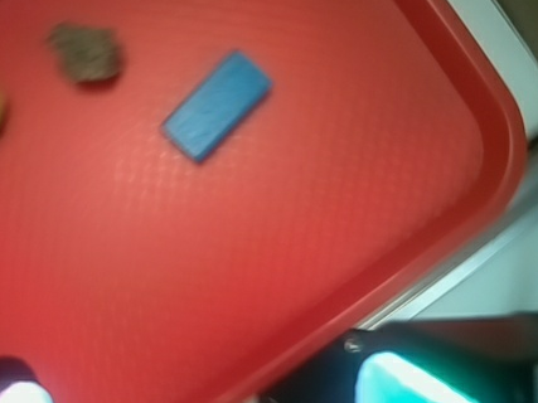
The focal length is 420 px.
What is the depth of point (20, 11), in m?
0.244
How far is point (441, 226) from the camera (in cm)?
23.9
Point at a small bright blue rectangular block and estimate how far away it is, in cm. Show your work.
Location: (217, 106)
Endpoints: (176, 146), (256, 66)
Size in pixels = √((256 - 176)² + (146 - 66)²) = 113 px
True size ≈ 6.3 cm
Distance = focal length × true size / size in pixels = 420 × 6.3 / 113 = 23.4 cm
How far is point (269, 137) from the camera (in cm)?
24.5
